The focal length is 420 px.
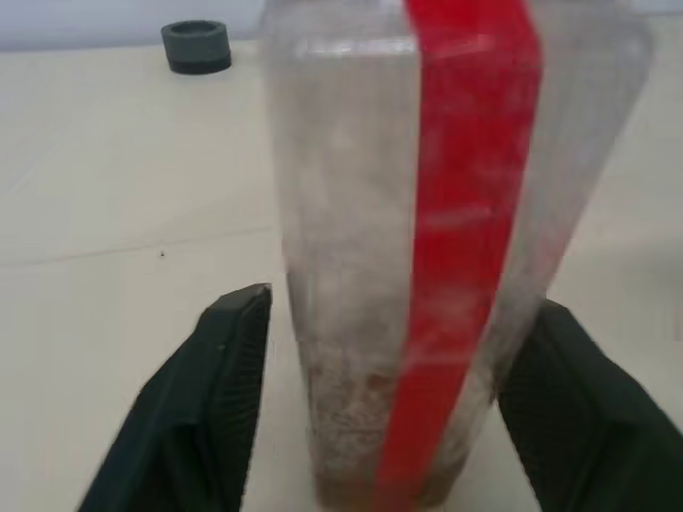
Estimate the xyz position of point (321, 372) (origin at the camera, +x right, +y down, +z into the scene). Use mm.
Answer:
(-3, 19, 70)

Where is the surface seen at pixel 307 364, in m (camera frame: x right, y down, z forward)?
(-0.006, 0.018, 0.072)

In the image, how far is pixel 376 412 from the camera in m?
0.071

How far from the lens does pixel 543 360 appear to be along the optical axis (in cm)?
6.8

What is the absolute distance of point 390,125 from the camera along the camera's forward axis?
0.198 feet

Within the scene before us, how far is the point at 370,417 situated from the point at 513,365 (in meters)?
0.027

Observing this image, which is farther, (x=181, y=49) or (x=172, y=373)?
(x=181, y=49)

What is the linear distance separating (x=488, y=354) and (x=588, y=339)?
0.66 inches

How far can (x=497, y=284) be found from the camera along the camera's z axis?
6.1cm

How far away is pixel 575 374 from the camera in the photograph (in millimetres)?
63

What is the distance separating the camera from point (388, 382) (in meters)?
0.067

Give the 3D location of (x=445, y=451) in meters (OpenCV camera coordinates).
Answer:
(0.019, 0.037, 0.079)

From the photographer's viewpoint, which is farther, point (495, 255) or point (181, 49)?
point (181, 49)

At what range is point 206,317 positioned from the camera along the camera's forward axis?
7.8 cm

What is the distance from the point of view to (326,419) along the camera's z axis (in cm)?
7.5

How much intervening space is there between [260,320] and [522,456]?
0.054m

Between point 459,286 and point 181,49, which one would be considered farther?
point 181,49

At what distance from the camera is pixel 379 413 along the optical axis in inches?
2.80

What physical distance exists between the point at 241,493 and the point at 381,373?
3.4cm

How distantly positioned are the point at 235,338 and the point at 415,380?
3.1 centimetres
